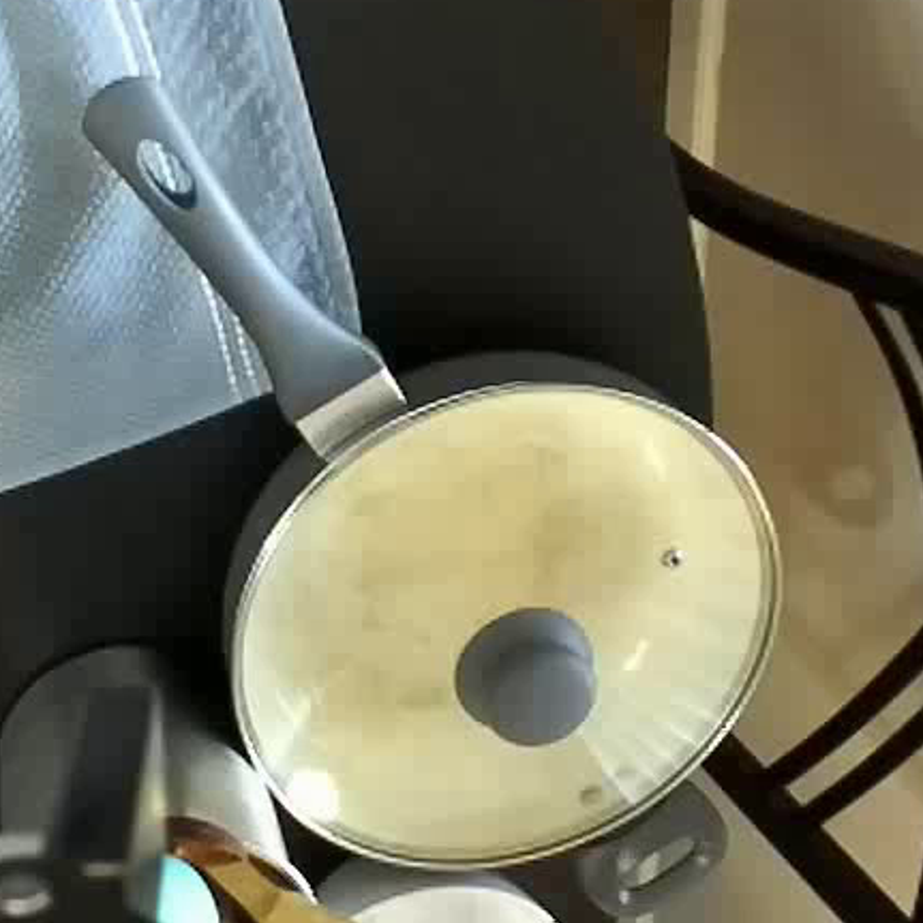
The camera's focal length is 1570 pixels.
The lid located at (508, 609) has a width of 262 mm.
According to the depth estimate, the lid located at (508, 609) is 739 mm from the camera.
